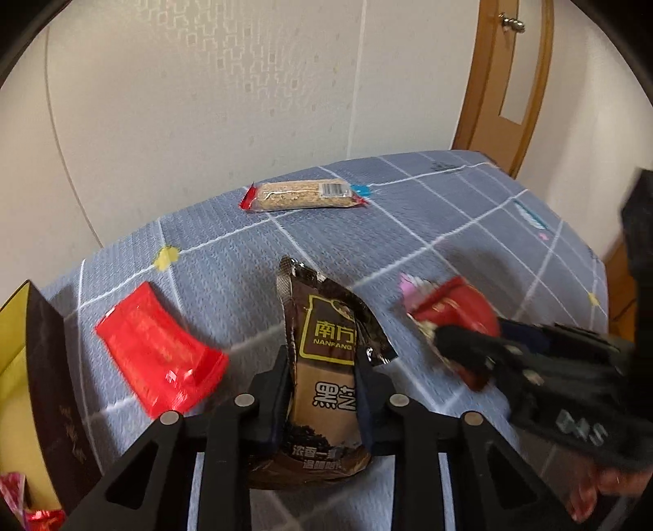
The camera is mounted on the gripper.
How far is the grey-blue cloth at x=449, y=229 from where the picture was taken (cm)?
The grey-blue cloth at x=449, y=229 sits about 23.6cm away.
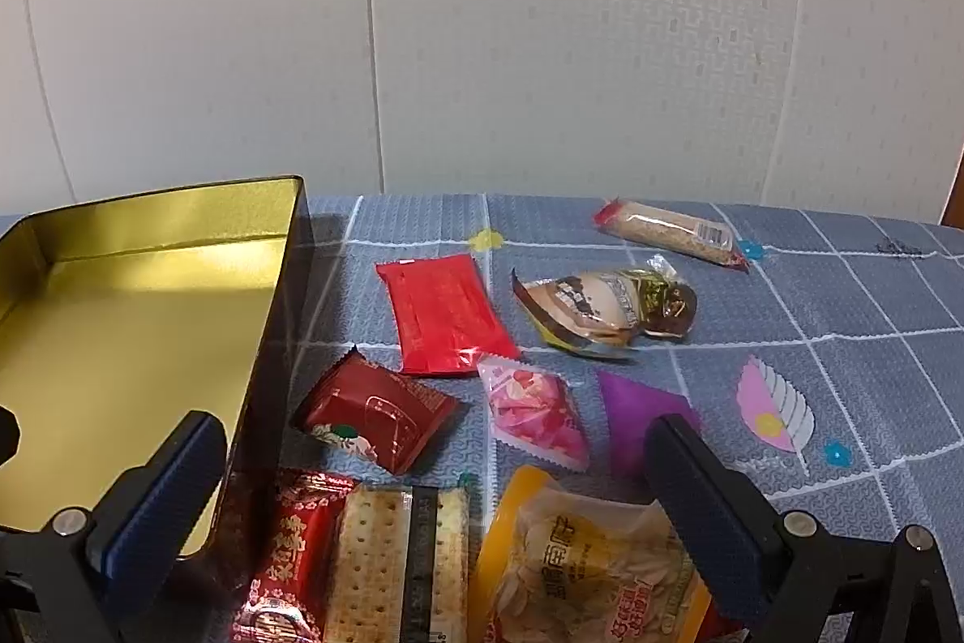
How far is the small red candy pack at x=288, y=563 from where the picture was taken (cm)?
The small red candy pack at x=288, y=563 sits about 15.0cm away.
